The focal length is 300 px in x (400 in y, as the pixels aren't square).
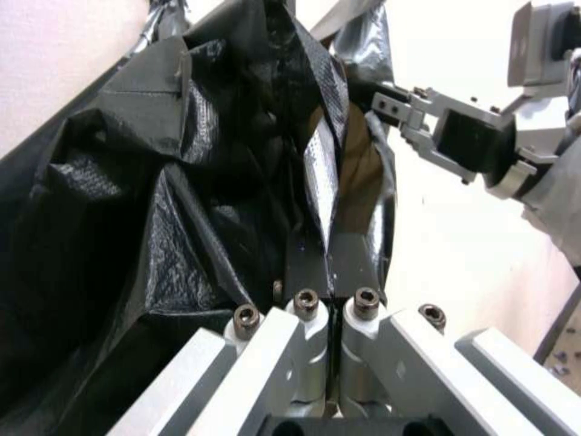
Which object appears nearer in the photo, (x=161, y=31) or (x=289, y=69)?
(x=289, y=69)

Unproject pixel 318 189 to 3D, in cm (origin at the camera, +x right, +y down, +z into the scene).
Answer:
(1.3, -1.1, 13.7)

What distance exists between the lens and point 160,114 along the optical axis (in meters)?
0.148

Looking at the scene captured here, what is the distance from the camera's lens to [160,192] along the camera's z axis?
133mm

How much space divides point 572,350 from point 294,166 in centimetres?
139.1

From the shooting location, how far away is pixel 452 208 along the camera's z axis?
0.561 m

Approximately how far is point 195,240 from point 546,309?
1.291 m

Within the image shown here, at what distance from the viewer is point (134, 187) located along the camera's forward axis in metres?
0.144

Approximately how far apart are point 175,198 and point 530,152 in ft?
0.731

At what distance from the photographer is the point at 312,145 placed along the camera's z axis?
140 millimetres

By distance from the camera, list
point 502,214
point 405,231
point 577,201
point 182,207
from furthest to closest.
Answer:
point 502,214, point 405,231, point 577,201, point 182,207

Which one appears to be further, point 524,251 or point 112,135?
point 524,251

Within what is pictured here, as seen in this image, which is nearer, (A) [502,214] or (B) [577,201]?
(B) [577,201]

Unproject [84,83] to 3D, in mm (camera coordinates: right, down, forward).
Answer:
(-150, -75, 213)

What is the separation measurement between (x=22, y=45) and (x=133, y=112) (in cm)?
11.7

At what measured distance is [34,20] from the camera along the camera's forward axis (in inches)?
7.67

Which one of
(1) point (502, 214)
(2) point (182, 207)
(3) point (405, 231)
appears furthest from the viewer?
(1) point (502, 214)

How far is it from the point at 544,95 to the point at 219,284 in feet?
0.688

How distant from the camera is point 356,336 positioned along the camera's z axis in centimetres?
10.0

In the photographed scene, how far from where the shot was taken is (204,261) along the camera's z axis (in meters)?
0.134

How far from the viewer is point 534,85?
0.586 feet

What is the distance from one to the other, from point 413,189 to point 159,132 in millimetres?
428

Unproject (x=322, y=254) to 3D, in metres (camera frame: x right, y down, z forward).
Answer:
(0.014, 0.011, 0.131)
